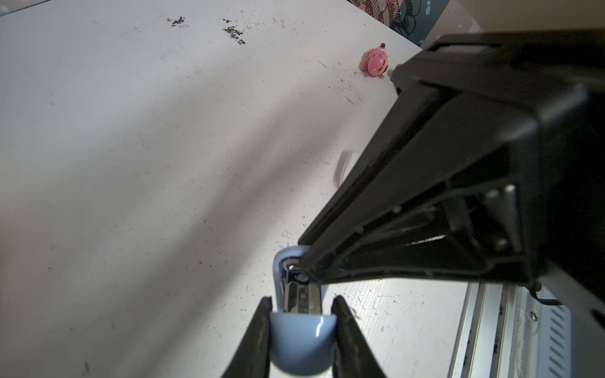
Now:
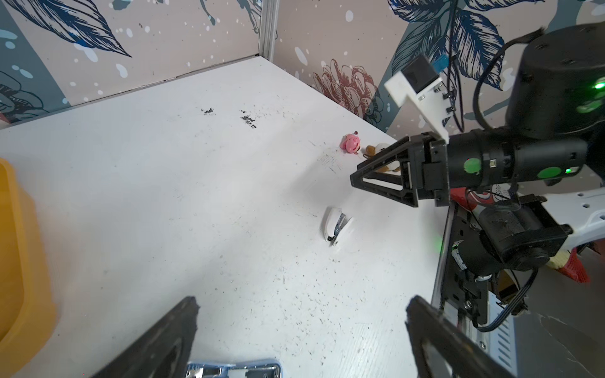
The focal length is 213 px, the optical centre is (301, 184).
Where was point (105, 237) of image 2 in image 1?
[47, 201]
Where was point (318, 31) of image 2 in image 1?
out of view
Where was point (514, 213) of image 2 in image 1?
moved
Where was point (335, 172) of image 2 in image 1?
[353, 104]
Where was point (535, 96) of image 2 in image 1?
moved
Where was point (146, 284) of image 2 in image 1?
[109, 260]
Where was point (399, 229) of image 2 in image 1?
hidden
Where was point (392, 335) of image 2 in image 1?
[423, 308]
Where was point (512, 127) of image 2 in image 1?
moved
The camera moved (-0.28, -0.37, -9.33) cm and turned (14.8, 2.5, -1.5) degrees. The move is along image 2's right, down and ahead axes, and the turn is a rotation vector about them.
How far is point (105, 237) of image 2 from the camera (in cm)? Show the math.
Same point in image 1: (47, 201)
Lens distortion: small
Corrected for the turn = (47, 201) rotated by (-14.8, -2.5, 1.5) degrees = (7, 254)
Shift in x = 7 - 105 = -98 px
Pixels from centre = 7 - 301 = -294 px
Depth = (focal length * move right - pixels from centre * move ahead) / shift = (213 * (-0.28) - (-294) * (-9.33)) / (-98) = (-59.64 - 2743.02) / (-98) = -2802.66 / (-98) = 28.6 cm
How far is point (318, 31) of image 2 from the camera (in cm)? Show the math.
Same point in image 1: out of view, so can't triangulate
Depth: about 64.1 cm
